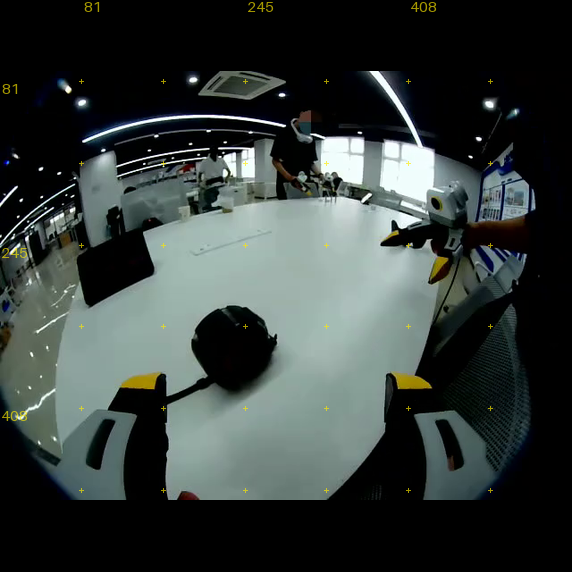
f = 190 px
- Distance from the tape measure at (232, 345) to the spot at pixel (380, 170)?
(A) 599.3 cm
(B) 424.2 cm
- (A)
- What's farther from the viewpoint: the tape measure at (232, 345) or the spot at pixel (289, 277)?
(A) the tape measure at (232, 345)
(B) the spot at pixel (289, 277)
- (B)
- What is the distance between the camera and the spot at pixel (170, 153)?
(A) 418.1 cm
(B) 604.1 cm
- (A)
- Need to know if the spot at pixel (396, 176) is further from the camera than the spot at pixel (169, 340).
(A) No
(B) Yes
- (B)
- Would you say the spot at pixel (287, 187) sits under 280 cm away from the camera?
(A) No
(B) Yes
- (B)
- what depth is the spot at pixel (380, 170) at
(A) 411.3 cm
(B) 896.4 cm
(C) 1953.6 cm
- (A)
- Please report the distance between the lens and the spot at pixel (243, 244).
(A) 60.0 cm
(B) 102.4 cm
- (A)
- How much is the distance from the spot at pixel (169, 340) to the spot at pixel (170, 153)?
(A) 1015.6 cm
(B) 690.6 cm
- (B)
